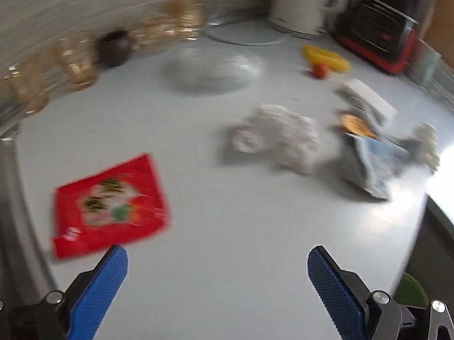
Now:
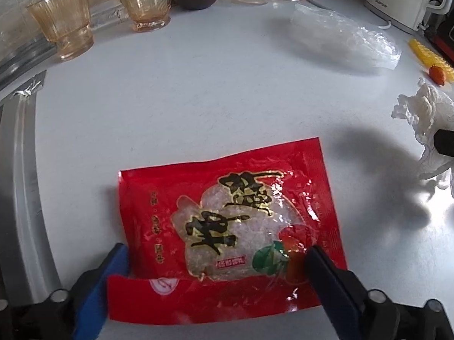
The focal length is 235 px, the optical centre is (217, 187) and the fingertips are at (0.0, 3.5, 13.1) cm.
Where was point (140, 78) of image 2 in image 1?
[77, 125]
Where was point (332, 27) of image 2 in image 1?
[201, 63]
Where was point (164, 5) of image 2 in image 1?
[91, 69]
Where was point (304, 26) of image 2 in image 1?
[183, 66]
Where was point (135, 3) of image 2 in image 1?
[72, 71]
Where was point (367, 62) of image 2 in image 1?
[231, 82]
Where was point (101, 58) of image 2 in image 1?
[54, 112]
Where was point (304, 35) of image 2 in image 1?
[183, 73]
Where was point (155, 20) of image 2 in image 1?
[87, 80]
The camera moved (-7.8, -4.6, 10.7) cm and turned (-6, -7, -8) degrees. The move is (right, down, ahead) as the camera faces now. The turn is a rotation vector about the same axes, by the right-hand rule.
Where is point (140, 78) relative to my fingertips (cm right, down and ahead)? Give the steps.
Same point in image 1: (77, 125)
Lens distortion: too large to triangulate
Depth by eye ≈ 17.7 cm
Right of the camera ≈ -6.6 cm
Down from the camera ≈ -9.4 cm
From the fingertips = (right, down, depth) - fingertips = (-6.6, -9.4, 17.7) - (0.0, 3.5, 13.1) = (-6.6, -12.9, 4.6) cm
Between the fingers? no
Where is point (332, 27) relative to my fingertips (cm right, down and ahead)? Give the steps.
Same point in image 1: (201, 63)
Lens distortion: too large to triangulate
Depth by eye ≈ 17.9 cm
Right of the camera ≈ 11.8 cm
Down from the camera ≈ -16.5 cm
From the fingertips = (right, down, depth) - fingertips = (11.8, -16.5, 17.9) - (0.0, 3.5, 13.1) = (11.8, -20.0, 4.8) cm
Between the fingers? no
